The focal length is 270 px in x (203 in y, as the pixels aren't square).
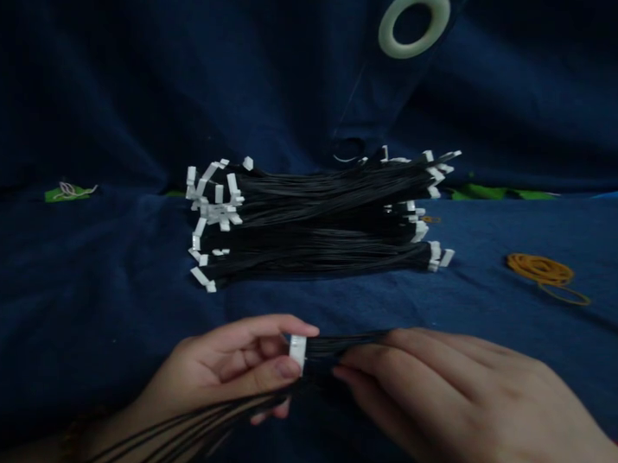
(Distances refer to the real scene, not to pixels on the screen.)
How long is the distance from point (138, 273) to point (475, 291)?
37.5 cm

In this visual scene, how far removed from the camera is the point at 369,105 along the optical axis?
39.6 cm

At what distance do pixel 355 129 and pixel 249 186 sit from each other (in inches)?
8.57

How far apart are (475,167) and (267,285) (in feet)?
1.466

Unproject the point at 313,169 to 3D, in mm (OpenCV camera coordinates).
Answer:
(4, -136, 464)

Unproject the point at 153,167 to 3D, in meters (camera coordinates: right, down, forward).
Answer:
(-0.242, -0.135, 0.402)

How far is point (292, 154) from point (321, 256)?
23.3 centimetres

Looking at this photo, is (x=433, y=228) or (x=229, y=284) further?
(x=433, y=228)

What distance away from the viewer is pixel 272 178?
1.064ft

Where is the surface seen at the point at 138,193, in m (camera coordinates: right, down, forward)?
(-0.294, -0.088, 0.435)

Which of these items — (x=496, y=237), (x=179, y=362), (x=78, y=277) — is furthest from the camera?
(x=496, y=237)

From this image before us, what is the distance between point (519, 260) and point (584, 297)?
71 millimetres

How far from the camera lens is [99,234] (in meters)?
0.338

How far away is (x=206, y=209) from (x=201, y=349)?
0.772 ft

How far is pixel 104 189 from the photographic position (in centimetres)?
43.5

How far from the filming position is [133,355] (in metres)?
0.204

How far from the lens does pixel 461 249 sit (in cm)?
40.3

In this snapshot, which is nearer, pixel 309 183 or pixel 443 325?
pixel 443 325

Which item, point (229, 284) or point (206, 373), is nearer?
point (206, 373)

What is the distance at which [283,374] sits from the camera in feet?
0.467

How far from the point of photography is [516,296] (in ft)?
1.060

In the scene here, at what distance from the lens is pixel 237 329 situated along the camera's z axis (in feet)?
0.501

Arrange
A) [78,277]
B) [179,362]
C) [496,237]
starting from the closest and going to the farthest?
[179,362] → [78,277] → [496,237]
